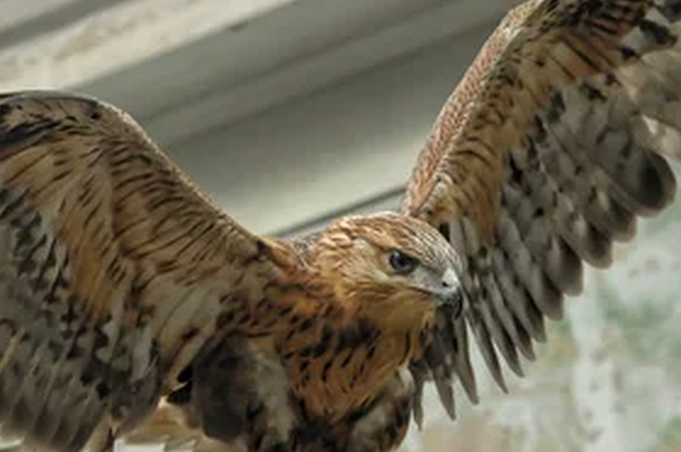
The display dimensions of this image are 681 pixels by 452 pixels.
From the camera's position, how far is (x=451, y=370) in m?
3.96

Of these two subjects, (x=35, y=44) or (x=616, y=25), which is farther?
(x=35, y=44)

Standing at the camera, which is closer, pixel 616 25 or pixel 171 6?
pixel 616 25

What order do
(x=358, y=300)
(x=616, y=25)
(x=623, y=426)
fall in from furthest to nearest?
(x=623, y=426) > (x=616, y=25) > (x=358, y=300)

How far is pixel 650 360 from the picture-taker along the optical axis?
5.72 metres

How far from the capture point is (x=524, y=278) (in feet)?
13.7

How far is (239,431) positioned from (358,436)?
19 cm

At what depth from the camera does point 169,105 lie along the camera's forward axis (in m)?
6.60

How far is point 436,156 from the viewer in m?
3.91

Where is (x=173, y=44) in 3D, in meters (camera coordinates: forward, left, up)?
(6.35, 0.47, 0.51)

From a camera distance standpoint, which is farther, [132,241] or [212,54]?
[212,54]

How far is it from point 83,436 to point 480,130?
88 cm

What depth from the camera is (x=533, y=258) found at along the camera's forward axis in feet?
13.7

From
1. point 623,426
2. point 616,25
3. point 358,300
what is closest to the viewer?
point 358,300

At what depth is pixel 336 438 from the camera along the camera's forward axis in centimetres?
353

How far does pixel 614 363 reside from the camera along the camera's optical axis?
18.9ft

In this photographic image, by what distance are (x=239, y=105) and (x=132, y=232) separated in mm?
3017

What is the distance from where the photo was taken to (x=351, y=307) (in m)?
3.40

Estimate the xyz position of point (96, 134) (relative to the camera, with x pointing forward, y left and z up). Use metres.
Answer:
(3.48, 0.38, 0.14)

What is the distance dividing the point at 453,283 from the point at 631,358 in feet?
8.15

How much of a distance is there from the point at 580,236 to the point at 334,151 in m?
2.23

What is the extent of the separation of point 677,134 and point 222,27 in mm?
2288

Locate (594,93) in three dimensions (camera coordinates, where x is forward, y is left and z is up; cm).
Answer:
(417, -46, 24)
